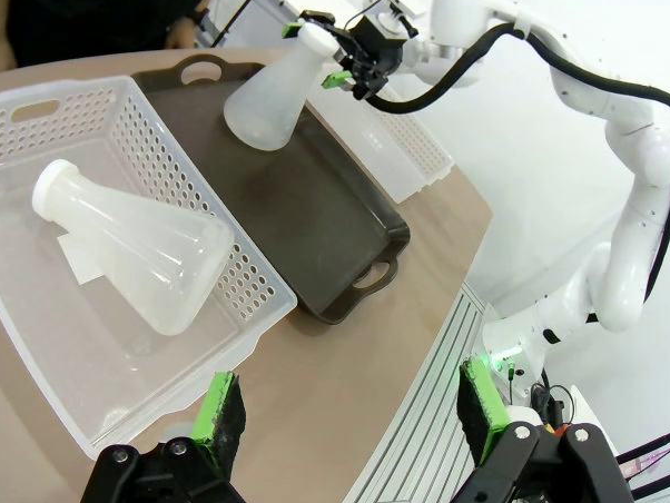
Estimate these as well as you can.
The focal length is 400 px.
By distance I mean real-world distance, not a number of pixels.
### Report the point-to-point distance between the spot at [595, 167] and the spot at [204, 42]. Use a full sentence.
The segment joining the spot at [595, 167] and the spot at [204, 42] has a length of 228.1 centimetres.

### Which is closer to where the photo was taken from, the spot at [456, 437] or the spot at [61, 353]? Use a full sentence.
The spot at [456, 437] and the spot at [61, 353] differ in depth, and the closer of them is the spot at [61, 353].

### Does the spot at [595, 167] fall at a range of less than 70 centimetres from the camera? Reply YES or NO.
NO.

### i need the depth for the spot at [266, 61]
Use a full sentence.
Measured from the camera, the spot at [266, 61] is 69.4 centimetres away.

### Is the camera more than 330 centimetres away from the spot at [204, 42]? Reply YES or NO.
NO.

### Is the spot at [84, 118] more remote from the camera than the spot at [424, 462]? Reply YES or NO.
NO.

